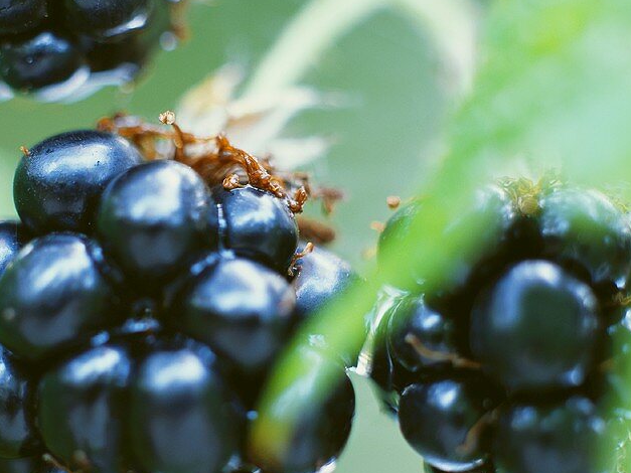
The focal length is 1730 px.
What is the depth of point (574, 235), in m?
0.070
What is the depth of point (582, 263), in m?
0.070
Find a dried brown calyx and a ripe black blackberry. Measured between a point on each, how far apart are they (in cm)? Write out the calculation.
Dried brown calyx: pixel (226, 166), depth: about 8.2 cm
Ripe black blackberry: pixel (146, 359), depth: about 7.0 cm
Difference in the image plane: about 0.9 cm
Depth difference = 8.2 - 7.0 = 1.2 cm
Total distance = sqrt(difference in the image plane^2 + depth difference^2) = sqrt(0.9^2 + 1.2^2) = 1.5 cm
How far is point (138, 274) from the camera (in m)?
0.071
